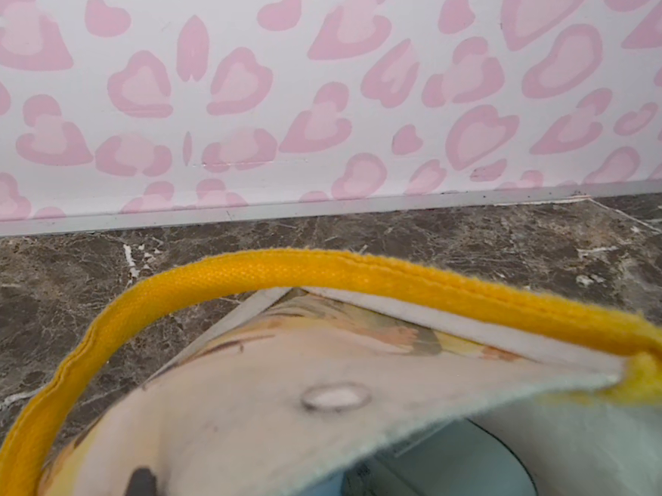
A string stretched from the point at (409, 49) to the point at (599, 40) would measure 18.5 cm.
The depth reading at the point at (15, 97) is 37.6 cm.
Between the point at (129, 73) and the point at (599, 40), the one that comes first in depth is the point at (129, 73).
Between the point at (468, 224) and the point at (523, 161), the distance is 11.6 cm.
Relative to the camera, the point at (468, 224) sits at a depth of 58.6 cm.
